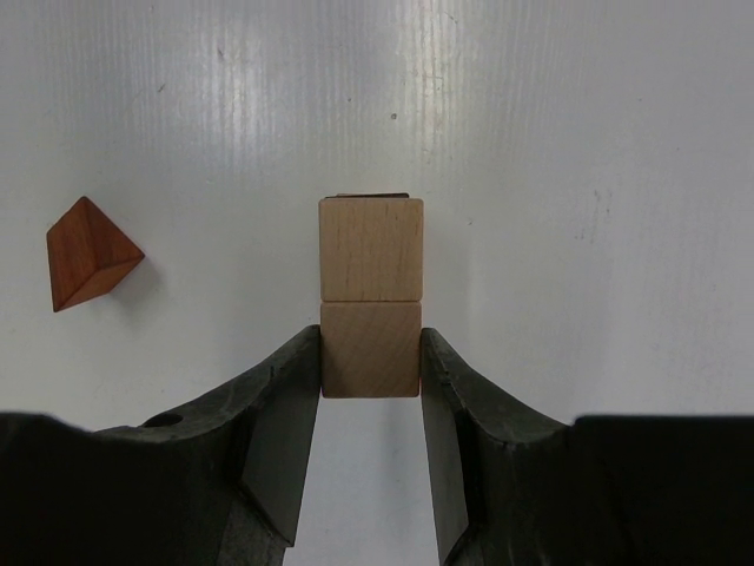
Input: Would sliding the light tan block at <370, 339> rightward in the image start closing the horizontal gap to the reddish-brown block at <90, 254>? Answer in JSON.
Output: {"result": "no"}
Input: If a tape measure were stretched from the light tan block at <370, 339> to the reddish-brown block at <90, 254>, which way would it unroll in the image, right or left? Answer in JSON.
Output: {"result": "left"}
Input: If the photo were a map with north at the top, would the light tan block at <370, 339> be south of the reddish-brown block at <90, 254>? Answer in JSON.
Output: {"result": "yes"}
